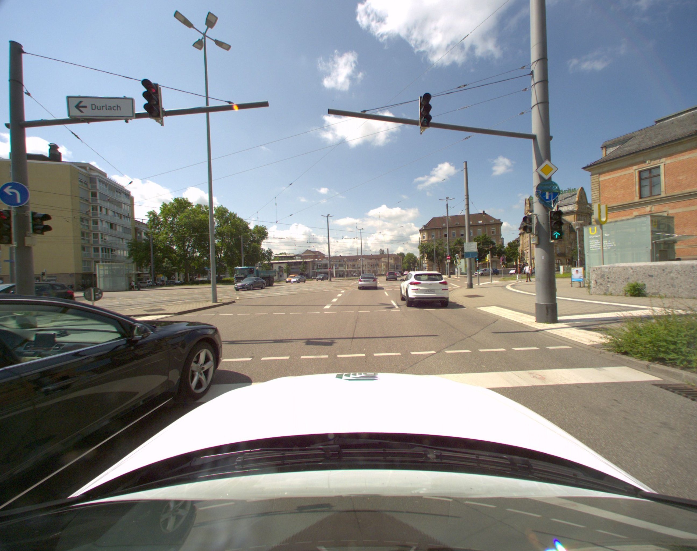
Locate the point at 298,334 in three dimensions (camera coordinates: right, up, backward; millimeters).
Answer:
(-1418, -1523, -6698)

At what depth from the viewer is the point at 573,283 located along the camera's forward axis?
55.5 ft

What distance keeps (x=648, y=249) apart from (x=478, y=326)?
1755 centimetres

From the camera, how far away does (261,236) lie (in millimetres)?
76726

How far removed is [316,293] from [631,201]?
94.5ft

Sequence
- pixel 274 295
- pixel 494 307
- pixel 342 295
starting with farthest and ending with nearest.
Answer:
pixel 274 295 > pixel 342 295 > pixel 494 307

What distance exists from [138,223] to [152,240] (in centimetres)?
2260

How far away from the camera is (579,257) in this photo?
16.5m

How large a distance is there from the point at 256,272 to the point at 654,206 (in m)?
41.5

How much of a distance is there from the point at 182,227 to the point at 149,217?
1062 centimetres

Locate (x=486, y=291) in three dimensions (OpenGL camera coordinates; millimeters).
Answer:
(8877, -1153, -17380)

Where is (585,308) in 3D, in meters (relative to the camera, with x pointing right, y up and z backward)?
(8.06, -1.18, -9.05)

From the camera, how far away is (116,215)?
190 feet

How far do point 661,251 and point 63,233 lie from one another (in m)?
77.7

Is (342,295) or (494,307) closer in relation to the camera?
(494,307)

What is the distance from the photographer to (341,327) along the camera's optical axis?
741cm

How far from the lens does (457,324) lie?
7656 millimetres

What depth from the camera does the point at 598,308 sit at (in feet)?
28.9

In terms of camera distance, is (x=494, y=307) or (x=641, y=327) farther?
(x=494, y=307)

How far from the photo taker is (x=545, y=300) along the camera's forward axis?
450 inches

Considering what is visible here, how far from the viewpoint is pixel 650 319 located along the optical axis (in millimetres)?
4677

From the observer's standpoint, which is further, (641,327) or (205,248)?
(205,248)

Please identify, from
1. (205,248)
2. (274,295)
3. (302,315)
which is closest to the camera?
(302,315)
